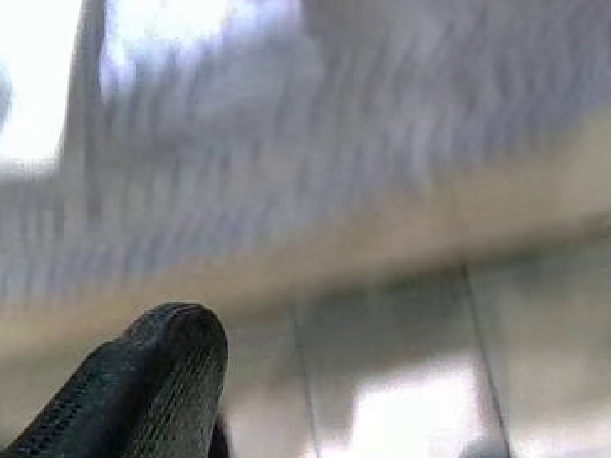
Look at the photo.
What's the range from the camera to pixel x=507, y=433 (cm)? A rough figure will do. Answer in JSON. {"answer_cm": 61}
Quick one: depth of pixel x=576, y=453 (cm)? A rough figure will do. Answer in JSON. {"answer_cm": 59}
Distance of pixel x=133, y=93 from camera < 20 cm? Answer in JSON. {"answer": false}
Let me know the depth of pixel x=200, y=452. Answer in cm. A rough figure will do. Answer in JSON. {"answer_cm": 9}
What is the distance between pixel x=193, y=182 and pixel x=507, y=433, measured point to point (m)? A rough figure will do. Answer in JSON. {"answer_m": 0.40}
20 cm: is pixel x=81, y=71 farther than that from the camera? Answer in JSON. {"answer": true}
